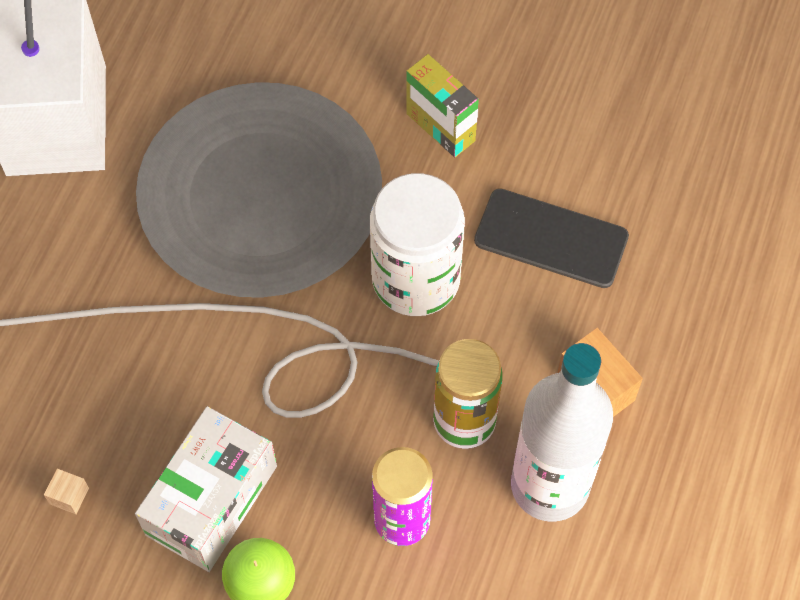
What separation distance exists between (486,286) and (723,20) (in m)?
0.422

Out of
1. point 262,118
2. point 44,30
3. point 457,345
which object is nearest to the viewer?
point 457,345

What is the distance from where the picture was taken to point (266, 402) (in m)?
1.577

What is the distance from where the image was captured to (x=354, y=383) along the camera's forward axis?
159.1cm

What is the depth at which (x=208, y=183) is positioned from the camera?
1.684 m

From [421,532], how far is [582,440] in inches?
8.74

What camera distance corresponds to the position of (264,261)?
64.64 inches

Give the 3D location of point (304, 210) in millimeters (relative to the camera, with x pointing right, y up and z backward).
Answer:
(-99, 93, -1670)

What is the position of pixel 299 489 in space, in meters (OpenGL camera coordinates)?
(-0.096, -0.182, -1.545)

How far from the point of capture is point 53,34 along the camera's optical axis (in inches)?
63.25

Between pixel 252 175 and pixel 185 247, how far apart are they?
0.361 ft

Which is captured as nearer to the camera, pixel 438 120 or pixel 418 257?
pixel 418 257

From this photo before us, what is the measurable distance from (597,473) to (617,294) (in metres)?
0.193

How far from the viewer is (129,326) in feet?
5.308

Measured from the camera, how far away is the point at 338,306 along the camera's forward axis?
162.7cm

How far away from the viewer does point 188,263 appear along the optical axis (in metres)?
1.631

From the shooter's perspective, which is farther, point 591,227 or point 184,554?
point 591,227
